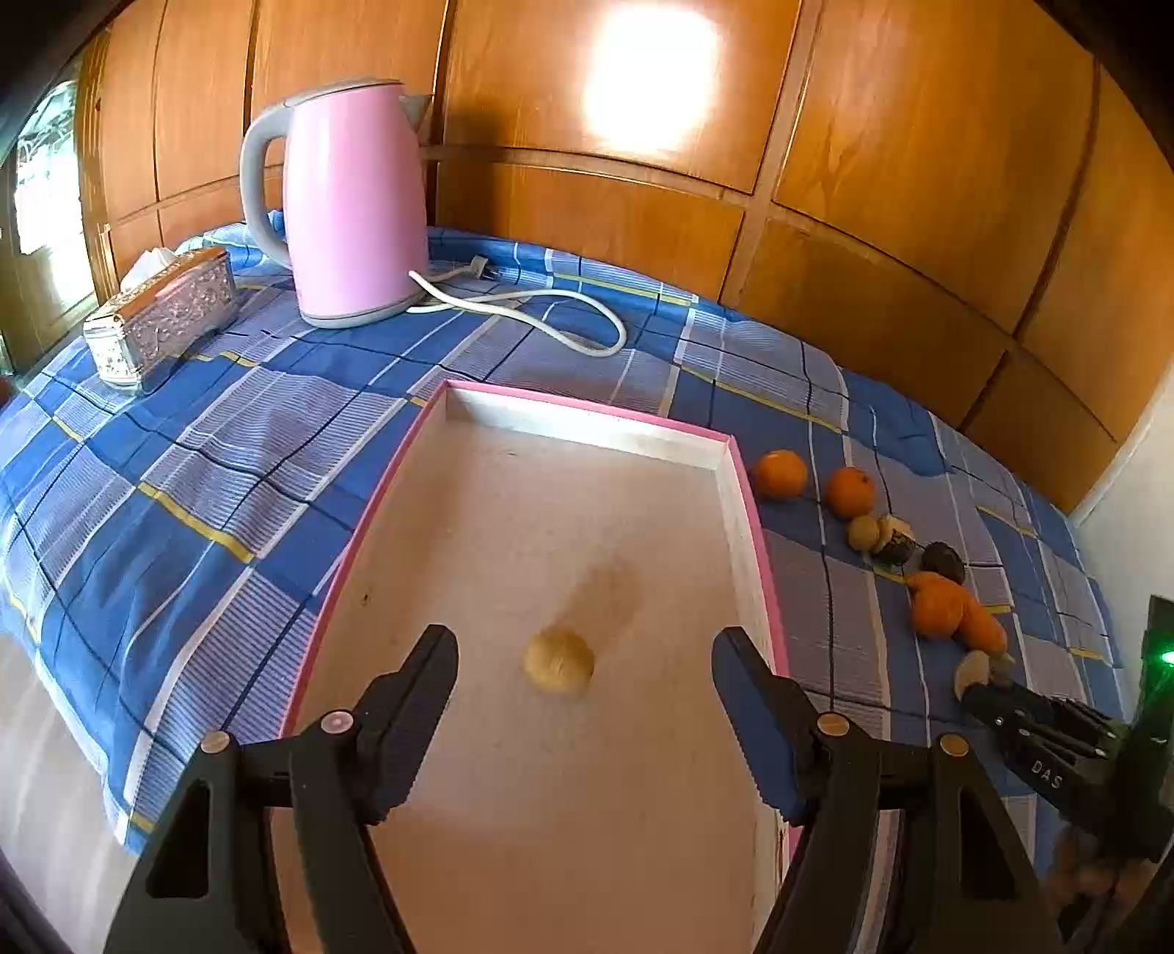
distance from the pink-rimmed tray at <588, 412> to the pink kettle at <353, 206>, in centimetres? 28.6
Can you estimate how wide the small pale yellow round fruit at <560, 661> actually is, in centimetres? 2.9
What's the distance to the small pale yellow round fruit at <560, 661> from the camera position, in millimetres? 172
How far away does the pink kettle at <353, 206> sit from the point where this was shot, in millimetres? 286
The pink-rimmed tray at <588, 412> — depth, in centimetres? 27.1
